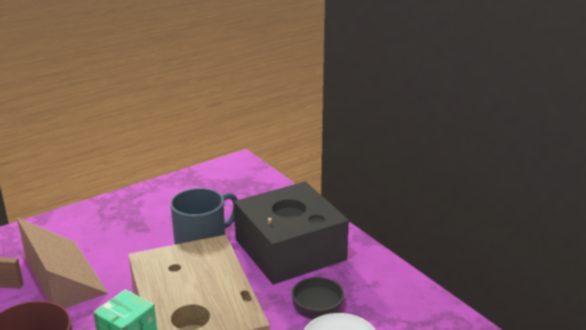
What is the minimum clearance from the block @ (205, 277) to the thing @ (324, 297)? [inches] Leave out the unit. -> 2
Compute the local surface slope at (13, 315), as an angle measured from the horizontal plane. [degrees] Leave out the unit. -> 90
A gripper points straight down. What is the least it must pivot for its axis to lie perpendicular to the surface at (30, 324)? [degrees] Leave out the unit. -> 89
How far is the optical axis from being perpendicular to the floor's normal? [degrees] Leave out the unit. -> 29
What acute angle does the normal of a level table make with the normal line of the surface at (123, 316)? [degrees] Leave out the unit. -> 0
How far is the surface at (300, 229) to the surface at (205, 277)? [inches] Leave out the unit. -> 6
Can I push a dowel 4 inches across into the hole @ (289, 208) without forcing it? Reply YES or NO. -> NO
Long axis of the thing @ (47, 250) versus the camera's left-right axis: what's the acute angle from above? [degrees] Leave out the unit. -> 58
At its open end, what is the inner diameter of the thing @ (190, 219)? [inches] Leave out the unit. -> 3
